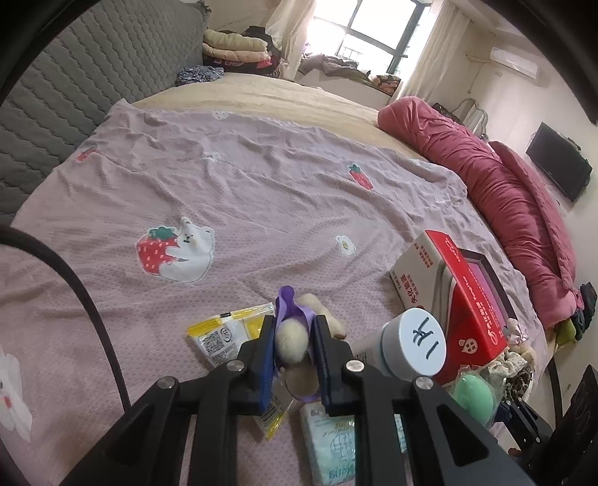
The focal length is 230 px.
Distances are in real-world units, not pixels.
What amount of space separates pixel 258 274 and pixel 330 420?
15.6cm

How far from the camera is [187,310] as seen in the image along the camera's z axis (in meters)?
0.19

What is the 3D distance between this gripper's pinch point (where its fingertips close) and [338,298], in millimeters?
133

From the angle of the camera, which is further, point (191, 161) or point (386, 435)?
point (191, 161)

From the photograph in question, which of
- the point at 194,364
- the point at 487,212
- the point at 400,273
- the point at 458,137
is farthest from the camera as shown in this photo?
the point at 458,137

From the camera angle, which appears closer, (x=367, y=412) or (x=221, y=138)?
(x=367, y=412)

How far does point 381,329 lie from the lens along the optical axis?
146mm

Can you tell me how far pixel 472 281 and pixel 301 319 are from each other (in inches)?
9.14

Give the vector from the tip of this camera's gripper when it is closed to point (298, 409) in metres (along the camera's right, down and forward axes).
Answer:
(0.002, 0.091, 0.034)

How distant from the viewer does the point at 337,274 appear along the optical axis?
0.897ft

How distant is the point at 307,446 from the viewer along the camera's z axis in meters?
0.14

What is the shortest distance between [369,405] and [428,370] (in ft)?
0.28

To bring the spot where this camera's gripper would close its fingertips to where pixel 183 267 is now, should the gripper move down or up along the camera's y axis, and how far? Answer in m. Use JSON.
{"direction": "up", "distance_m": 0.027}

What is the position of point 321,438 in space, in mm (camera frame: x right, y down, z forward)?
(19, 133, 133)

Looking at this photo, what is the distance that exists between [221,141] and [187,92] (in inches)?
21.68

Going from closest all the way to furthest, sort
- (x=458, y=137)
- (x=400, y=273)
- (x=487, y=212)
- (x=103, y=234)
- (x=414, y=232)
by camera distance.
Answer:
(x=103, y=234), (x=400, y=273), (x=414, y=232), (x=487, y=212), (x=458, y=137)

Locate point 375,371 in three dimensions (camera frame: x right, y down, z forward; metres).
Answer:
(0.030, 0.041, 0.075)

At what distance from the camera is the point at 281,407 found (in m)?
0.14

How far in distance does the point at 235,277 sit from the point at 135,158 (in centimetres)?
29.6

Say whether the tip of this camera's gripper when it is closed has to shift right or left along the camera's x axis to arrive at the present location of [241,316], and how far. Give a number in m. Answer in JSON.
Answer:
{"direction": "left", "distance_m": 0.045}

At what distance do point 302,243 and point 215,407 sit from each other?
0.787 feet

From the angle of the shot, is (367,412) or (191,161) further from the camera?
(191,161)

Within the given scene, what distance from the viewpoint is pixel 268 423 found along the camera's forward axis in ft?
0.45

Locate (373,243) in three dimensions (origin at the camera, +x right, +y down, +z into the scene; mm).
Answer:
(118, -25, 334)

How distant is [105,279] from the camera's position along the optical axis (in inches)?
6.70

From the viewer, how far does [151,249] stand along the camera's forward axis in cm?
21.2

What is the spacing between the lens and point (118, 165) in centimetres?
27.1
